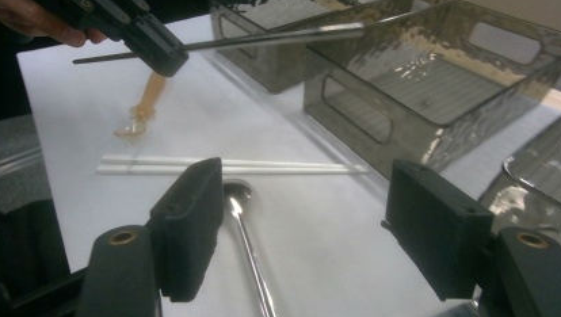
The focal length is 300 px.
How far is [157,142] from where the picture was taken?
0.295 m

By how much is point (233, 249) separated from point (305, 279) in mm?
56

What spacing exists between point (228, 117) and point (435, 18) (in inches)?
11.91

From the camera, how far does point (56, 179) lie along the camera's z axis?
25.9 centimetres

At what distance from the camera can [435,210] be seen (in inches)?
2.99

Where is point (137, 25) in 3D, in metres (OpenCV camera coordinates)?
(-0.103, -0.096, 0.210)

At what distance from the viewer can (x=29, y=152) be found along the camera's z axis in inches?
44.55

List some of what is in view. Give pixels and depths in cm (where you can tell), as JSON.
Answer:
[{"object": "basket", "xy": [431, 91], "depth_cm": 36.7}, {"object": "spoon", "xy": [239, 220], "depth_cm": 22.6}, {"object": "steel chopstick", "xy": [277, 38]}]

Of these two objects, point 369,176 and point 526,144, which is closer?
point 526,144

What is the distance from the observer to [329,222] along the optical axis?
23.5 centimetres

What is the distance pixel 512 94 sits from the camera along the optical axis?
0.254 metres

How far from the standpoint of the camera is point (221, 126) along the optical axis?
0.315 m

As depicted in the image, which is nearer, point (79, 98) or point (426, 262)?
point (426, 262)

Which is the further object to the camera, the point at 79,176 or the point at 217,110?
the point at 217,110

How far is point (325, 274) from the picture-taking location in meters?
0.206

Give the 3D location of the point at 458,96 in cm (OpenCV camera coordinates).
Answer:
(21.9, -7.6, 36.1)

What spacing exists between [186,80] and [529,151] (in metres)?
0.350

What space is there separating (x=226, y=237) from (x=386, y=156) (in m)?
0.148
